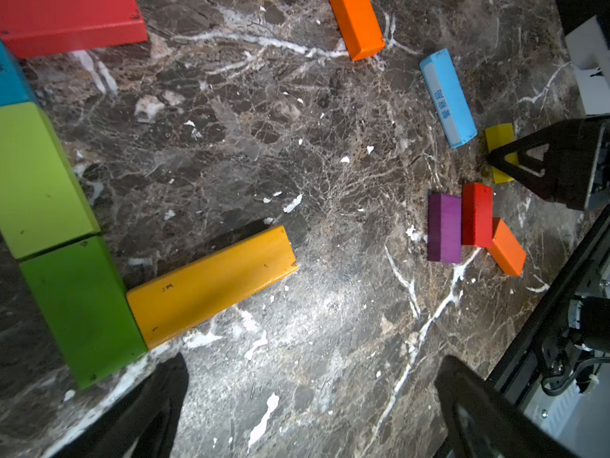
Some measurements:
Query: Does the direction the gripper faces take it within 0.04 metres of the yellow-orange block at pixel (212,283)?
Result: no
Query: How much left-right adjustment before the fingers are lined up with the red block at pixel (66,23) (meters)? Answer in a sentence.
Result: The arm's lateral step to align the jaws with the red block at pixel (66,23) is 0.116 metres left.
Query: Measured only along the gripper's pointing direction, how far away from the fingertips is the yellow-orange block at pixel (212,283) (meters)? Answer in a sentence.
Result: Moving straight along its axis, the tool tip reaches the level of the yellow-orange block at pixel (212,283) after 0.051 metres.
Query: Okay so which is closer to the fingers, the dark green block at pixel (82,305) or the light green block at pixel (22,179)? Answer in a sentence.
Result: From the fingertips, the nearer of the dark green block at pixel (82,305) and the light green block at pixel (22,179) is the dark green block.
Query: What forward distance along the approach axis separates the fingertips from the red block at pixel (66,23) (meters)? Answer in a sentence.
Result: The forward distance from the fingertips along the approach axis to the red block at pixel (66,23) is 0.088 metres.
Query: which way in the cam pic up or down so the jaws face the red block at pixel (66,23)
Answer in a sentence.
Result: To aim directly at the red block at pixel (66,23), the end effector must shift, in its own camera frame, up.
